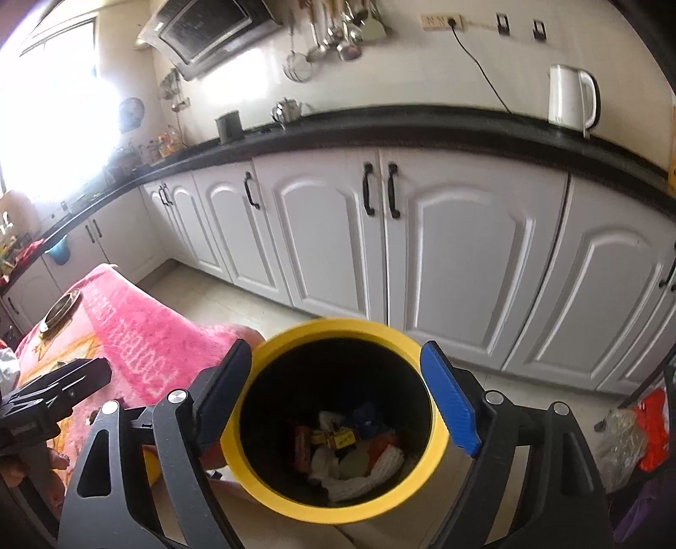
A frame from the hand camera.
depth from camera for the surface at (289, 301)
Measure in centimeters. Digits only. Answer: 102.1
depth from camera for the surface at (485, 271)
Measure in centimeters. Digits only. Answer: 51.2
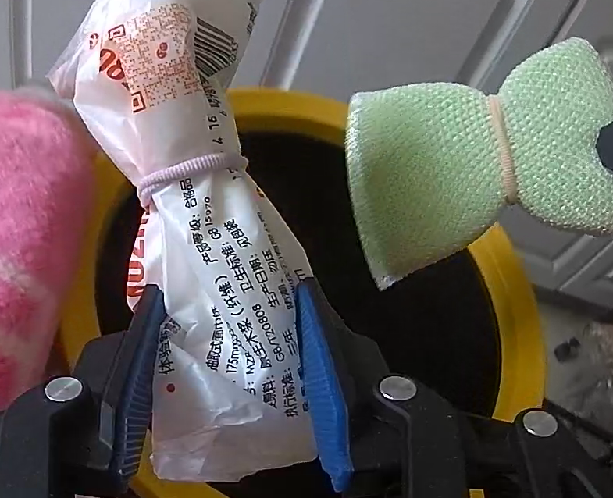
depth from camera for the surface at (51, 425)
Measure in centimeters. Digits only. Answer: 6.4
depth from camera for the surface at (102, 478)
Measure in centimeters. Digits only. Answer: 6.4
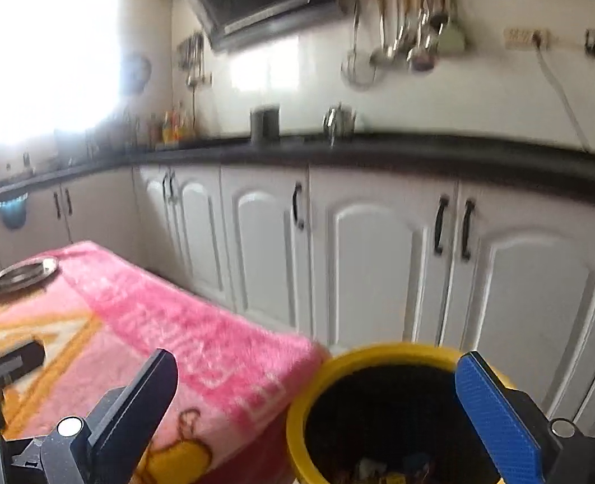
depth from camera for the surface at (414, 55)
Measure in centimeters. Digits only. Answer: 109.5
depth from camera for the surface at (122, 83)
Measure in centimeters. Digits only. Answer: 194.1
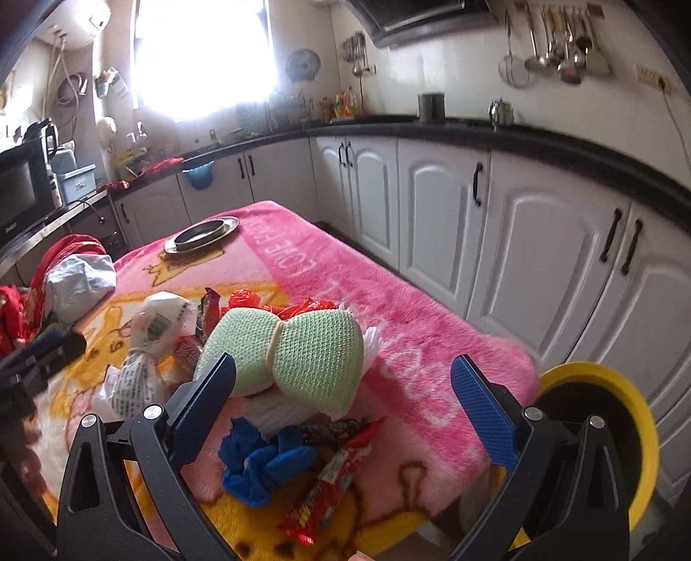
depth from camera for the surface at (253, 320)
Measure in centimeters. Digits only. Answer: 19.8
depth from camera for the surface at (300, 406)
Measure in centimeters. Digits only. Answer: 17.6
